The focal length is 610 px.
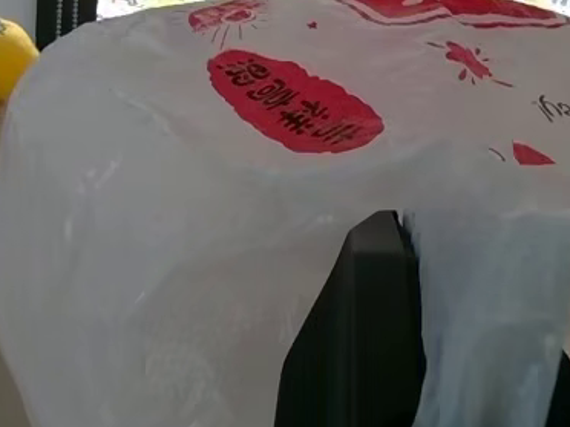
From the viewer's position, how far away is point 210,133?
14.8 centimetres

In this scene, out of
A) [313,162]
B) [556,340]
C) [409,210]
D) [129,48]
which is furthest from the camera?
[129,48]

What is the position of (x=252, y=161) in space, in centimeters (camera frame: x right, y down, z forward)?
(-0.7, -1.1, 13.4)

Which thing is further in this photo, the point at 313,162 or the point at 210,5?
the point at 210,5

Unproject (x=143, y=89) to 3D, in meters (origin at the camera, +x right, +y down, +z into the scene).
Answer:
(-0.039, -0.034, 0.170)

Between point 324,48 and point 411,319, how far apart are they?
0.128 metres

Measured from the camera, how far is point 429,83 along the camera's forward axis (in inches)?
6.70

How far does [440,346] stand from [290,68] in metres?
0.123

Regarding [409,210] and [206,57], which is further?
[206,57]

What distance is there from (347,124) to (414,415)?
0.096 metres

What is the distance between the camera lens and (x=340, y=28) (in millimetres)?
191

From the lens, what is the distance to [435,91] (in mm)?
168

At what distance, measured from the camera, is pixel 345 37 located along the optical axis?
18.7 centimetres

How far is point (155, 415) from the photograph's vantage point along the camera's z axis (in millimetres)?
114

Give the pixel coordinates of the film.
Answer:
(313, 201)

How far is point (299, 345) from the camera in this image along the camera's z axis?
0.080 metres

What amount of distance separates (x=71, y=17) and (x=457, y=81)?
52.3cm

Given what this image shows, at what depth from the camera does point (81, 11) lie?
0.607m
